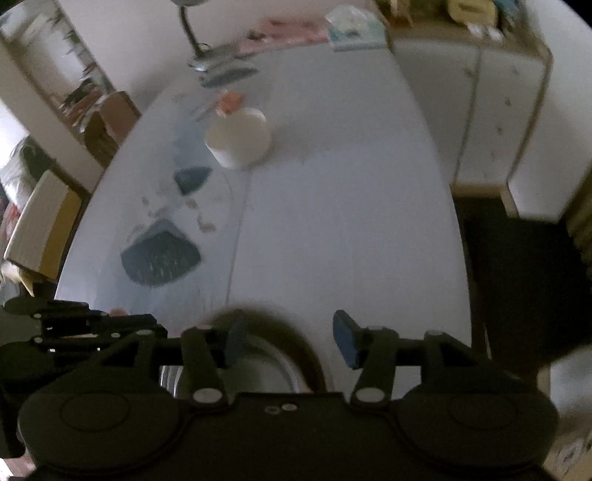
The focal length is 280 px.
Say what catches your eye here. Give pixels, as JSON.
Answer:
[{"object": "stacked steel bowls", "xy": [272, 360]}]

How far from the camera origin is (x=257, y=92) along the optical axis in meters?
0.561

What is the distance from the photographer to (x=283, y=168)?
1.360 feet

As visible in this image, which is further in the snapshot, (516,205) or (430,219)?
(516,205)

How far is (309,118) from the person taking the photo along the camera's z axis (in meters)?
0.462

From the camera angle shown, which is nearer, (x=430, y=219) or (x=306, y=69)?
(x=430, y=219)

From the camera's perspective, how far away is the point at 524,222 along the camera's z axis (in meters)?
0.552

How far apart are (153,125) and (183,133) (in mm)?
174

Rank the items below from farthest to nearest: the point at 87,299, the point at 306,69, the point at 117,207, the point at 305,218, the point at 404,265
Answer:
the point at 306,69 → the point at 117,207 → the point at 87,299 → the point at 305,218 → the point at 404,265

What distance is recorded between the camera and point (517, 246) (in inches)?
20.97

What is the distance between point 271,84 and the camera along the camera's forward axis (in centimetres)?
56.5

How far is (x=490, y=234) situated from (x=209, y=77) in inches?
36.09

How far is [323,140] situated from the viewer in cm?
42.4

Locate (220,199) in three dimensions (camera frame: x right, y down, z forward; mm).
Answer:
(-112, -83, 417)

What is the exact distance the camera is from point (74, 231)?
1618 mm

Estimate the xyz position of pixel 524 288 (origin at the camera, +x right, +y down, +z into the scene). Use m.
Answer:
(0.559, 0.085, 0.483)

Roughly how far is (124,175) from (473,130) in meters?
1.109

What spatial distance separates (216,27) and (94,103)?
3011mm
